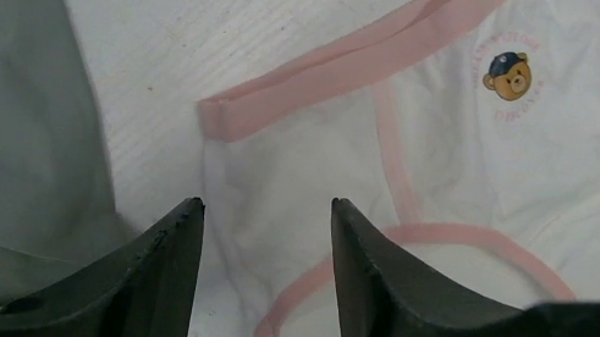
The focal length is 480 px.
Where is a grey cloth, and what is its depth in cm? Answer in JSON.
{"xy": [6, 208], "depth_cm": 16.5}
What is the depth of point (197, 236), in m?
0.138
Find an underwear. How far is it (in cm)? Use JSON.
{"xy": [495, 122], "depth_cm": 22.2}
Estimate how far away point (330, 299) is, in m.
0.211
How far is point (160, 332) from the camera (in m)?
0.098
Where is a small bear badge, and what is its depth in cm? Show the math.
Location: (508, 77)
Edges: (499, 95), (522, 52)
Apparent size = sqrt((522 - 499)^2 + (95 - 52)^2) = 49 px
Actual size: about 2.3 cm
Distance from the camera = focal length * actual size / apparent size = 480 * 2.3 / 49 = 22.5 cm
